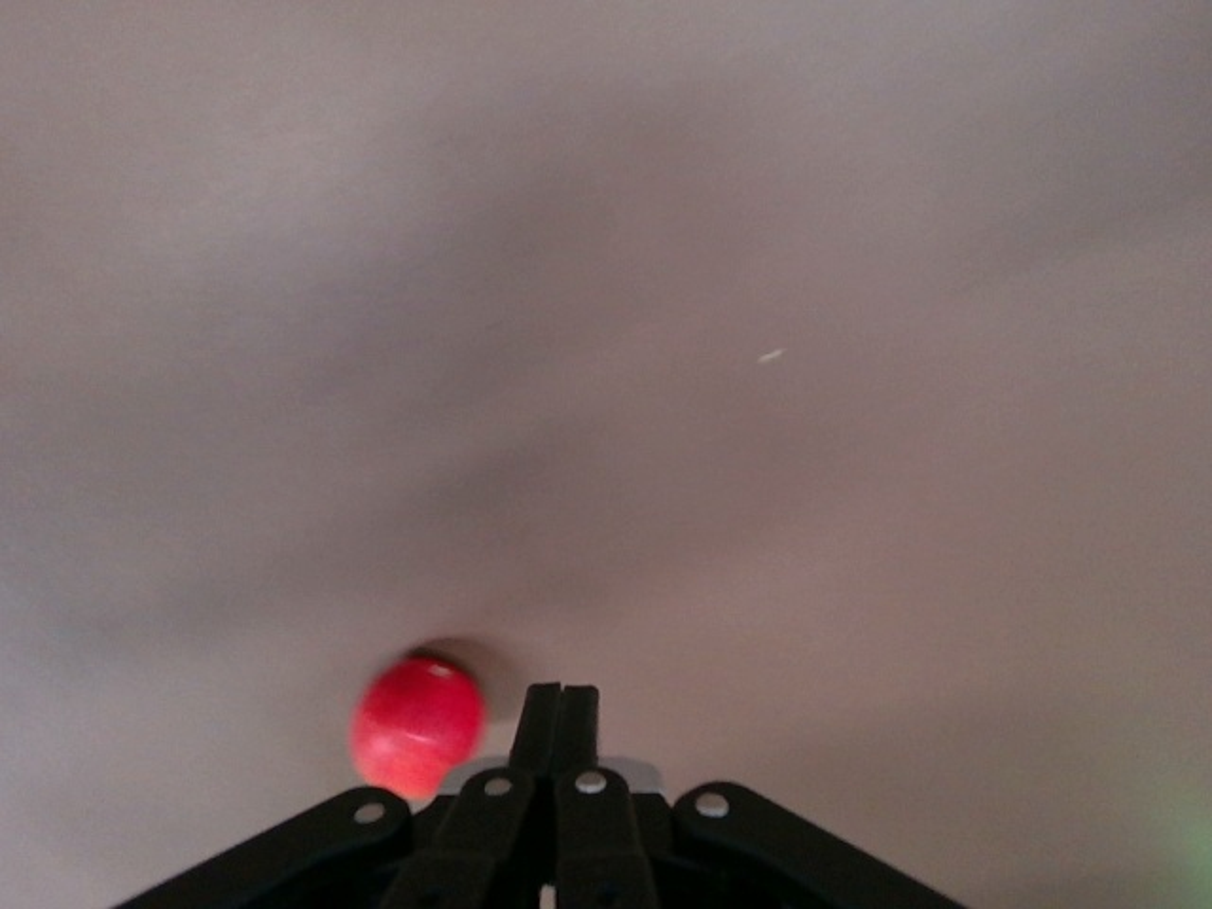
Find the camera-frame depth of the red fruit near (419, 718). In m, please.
0.397 metres
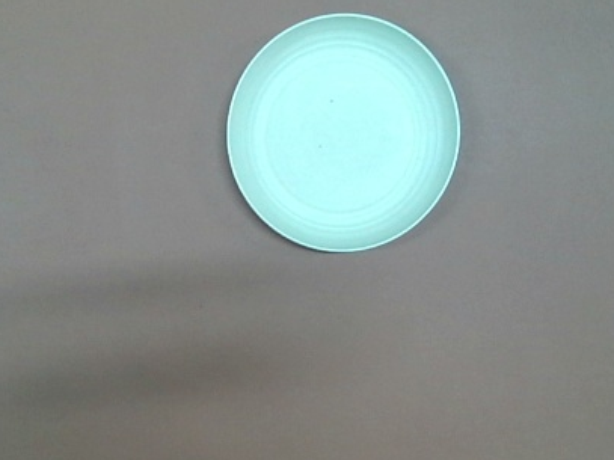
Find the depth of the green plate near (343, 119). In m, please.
0.578 metres
